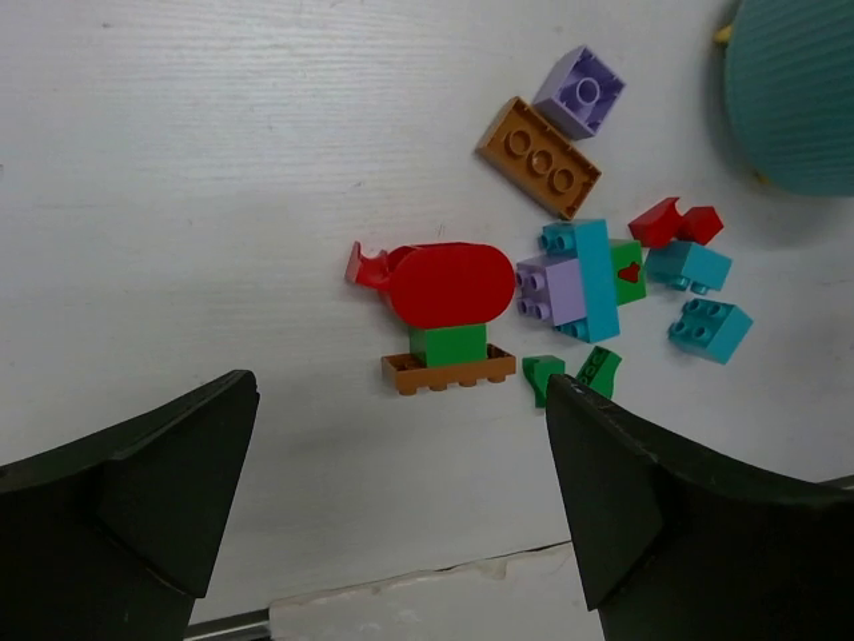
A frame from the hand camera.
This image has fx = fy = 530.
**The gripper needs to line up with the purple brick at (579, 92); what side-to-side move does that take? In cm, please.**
right by 8.9

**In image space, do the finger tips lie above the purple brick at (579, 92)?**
no

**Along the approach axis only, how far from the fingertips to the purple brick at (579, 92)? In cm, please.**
18.6

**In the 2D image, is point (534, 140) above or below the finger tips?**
above

